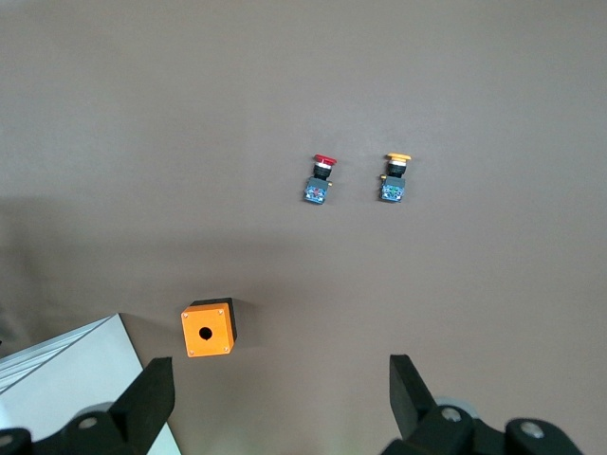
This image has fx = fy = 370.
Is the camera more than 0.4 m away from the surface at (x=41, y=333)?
yes

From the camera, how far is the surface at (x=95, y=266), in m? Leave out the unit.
0.656

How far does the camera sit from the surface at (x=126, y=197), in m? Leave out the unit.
0.639

